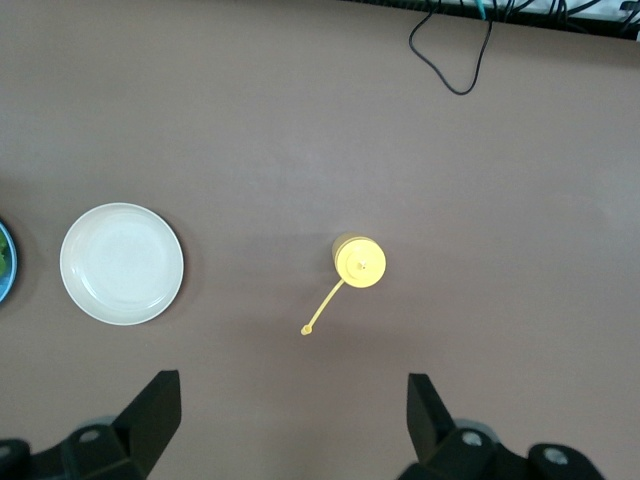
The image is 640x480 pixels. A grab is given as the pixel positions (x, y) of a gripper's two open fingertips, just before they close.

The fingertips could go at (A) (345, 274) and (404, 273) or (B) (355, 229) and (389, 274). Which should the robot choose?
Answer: B

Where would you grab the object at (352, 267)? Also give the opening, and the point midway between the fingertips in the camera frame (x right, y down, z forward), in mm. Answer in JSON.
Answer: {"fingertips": [[336, 282], [382, 239]], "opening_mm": 82, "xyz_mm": [48, 25, 507]}

